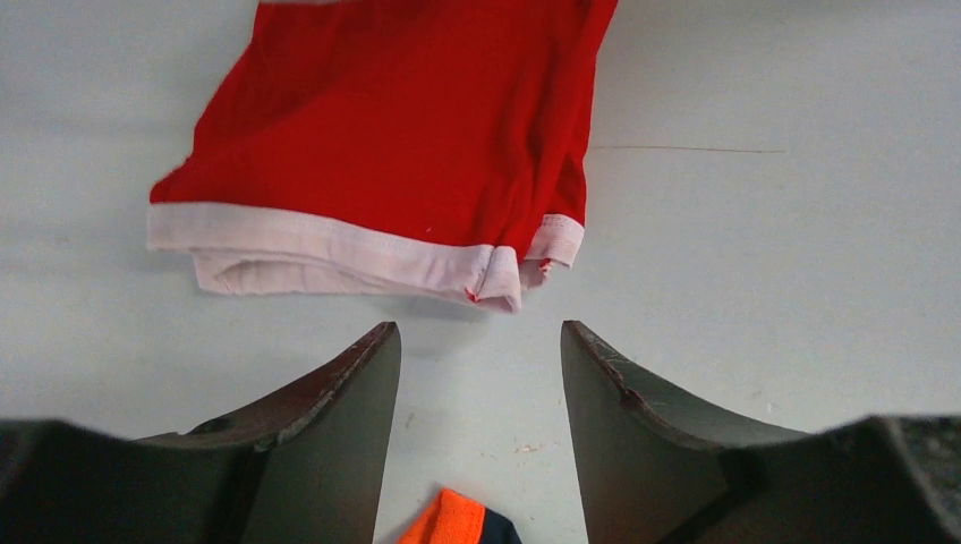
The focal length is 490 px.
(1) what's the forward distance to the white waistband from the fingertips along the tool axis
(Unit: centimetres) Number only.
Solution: 6.4
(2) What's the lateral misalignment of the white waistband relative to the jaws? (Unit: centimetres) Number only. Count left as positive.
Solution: 6.6
